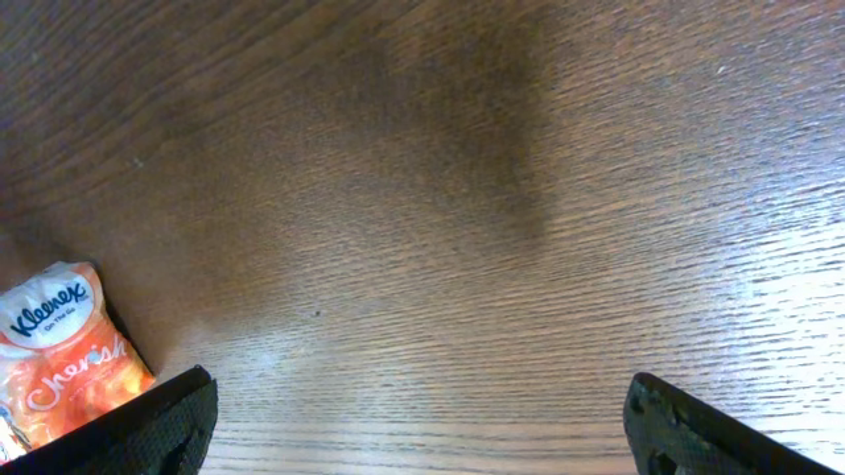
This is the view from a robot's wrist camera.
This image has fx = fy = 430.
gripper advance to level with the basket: not in view
